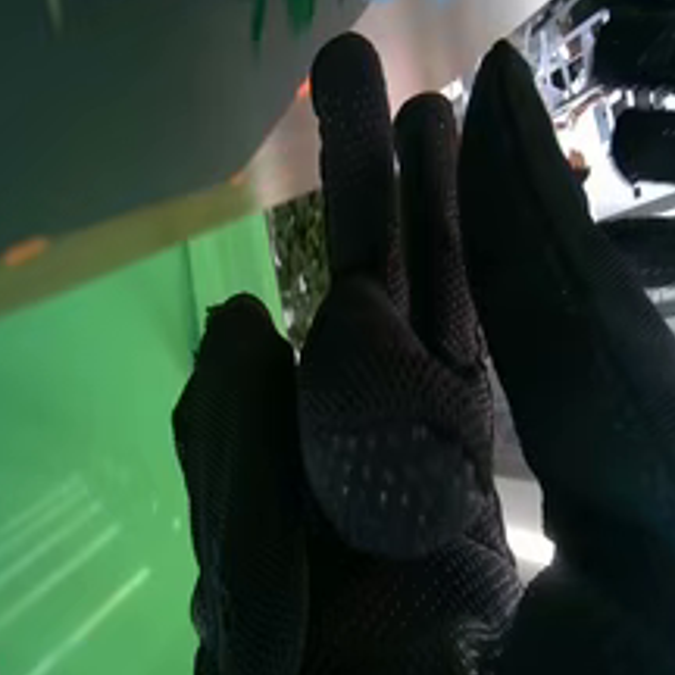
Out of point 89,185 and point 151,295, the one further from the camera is point 151,295.
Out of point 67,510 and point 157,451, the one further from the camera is point 157,451.
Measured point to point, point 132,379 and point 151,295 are 163 millimetres apart.
